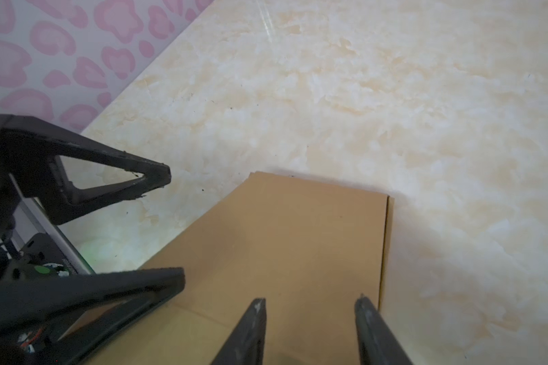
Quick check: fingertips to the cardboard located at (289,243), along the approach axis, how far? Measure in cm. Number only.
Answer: 7.2
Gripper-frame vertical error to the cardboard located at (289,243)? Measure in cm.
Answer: down: 2.8
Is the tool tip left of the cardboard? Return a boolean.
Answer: False
